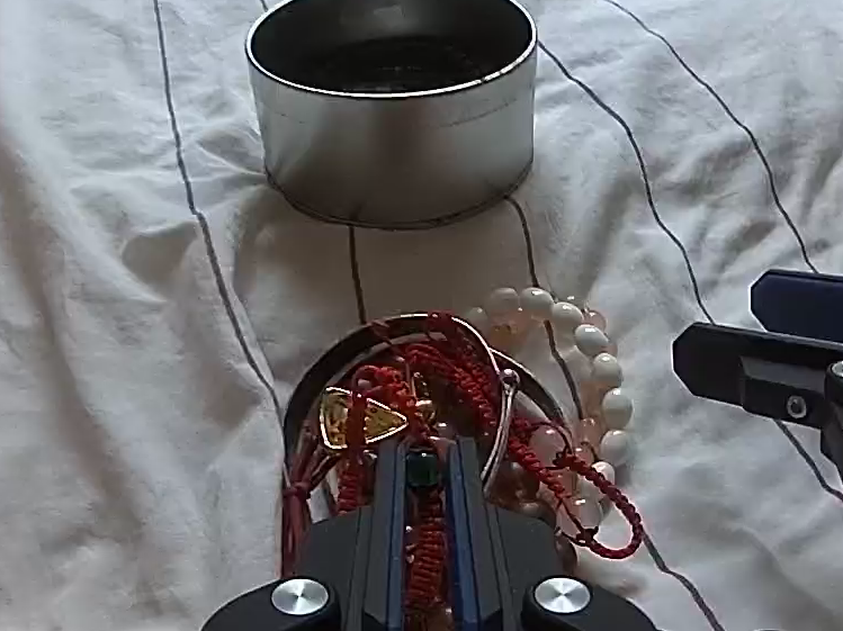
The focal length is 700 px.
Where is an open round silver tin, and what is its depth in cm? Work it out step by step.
Position in the image: (397, 162)
Endpoints: (256, 103), (534, 103)
Span in pixels = 534 - 256 = 278 px
Actual span ~ 8.8 cm
Depth = focal length * actual span / span in pixels = 700 * 8.8 / 278 = 22.2 cm
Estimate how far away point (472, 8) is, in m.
0.25
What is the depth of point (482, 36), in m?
0.25
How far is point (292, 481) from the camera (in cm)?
14.8
